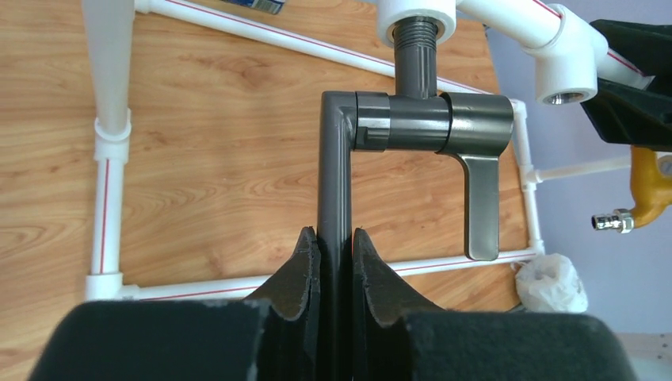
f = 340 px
I'm checking: the spot at (512, 255) further than 0.46 meters from the camera? (Y/N)
Y
Taking 1.1 meters as the threshold, is the spot at (272, 149) beyond it from the camera? (Y/N)
N
how about the spot at (447, 90), is it farther than 2 meters from the camera
(Y/N)
N
Relative to the spot at (250, 136), how far back does the spot at (475, 36) sit? (Unit: m) Tell me briefly.
Approximately 0.373 meters.
